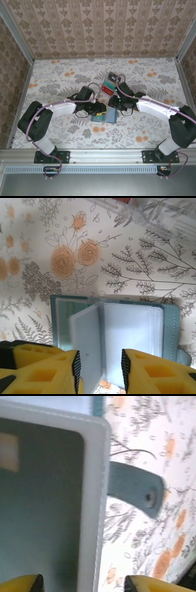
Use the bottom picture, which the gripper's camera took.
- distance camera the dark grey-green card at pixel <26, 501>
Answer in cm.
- 8.4 cm.
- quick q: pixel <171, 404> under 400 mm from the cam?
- Yes.
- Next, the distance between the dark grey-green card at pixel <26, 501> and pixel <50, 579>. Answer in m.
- 0.024 m.
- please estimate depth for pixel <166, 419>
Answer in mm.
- 241 mm.
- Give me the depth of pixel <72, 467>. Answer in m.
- 0.073 m.
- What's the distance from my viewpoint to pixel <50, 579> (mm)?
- 90 mm.
